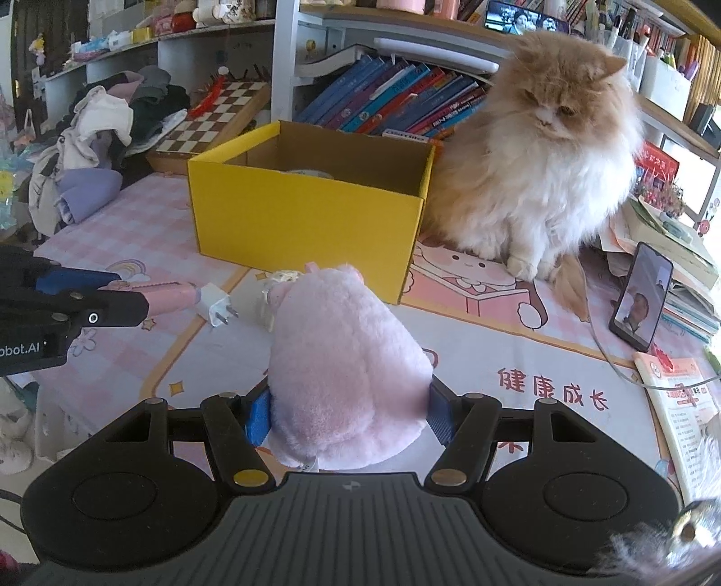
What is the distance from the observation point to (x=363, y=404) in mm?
107

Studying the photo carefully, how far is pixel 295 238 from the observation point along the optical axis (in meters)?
0.31

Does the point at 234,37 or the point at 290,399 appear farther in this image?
the point at 234,37

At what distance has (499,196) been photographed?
0.34 meters

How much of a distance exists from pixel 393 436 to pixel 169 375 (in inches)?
8.32

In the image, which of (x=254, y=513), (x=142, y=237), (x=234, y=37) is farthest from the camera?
(x=234, y=37)

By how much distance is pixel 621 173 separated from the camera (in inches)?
9.65

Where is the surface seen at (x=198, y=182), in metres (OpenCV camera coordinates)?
(-0.153, -0.119, 0.301)

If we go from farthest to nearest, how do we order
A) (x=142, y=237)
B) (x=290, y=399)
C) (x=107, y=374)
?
(x=142, y=237) > (x=107, y=374) > (x=290, y=399)

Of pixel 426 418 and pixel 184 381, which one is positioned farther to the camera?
pixel 184 381

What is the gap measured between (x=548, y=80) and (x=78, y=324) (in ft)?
1.24

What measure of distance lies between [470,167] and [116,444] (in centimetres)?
40.7

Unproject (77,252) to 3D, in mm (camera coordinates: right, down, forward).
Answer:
(-377, -67, 350)

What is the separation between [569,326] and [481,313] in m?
0.12

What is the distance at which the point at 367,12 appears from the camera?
432 millimetres

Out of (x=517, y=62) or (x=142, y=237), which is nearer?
(x=517, y=62)

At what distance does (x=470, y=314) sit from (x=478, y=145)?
0.20m

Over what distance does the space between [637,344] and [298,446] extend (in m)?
0.45

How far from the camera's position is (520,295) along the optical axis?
37.4cm

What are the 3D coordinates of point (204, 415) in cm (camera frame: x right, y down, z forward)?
(-3.9, 3.0, 8.0)

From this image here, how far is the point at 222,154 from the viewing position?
1.114ft

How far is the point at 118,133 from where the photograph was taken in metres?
0.45

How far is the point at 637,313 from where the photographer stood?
0.33 meters
